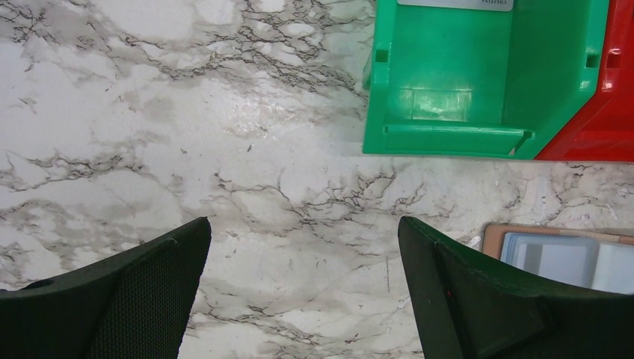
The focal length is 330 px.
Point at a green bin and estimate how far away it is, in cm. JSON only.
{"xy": [478, 75], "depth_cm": 24.7}
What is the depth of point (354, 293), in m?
0.279
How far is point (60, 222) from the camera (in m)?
0.283
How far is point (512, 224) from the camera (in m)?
0.264
